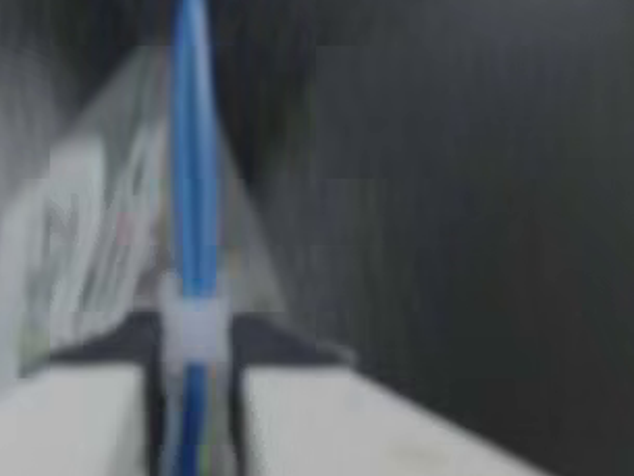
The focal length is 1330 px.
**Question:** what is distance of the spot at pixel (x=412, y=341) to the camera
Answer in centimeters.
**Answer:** 29.7

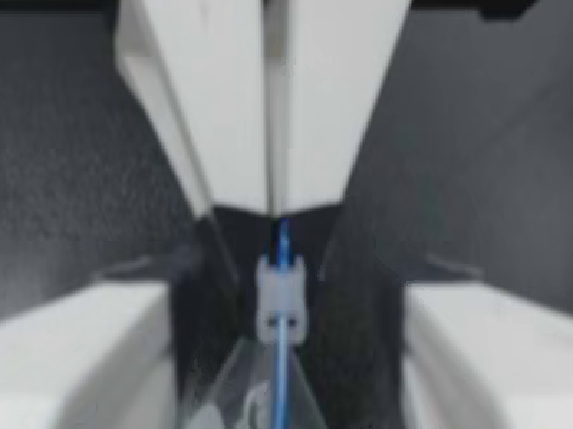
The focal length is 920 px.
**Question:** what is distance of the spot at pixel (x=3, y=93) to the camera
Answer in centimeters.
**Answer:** 34.2

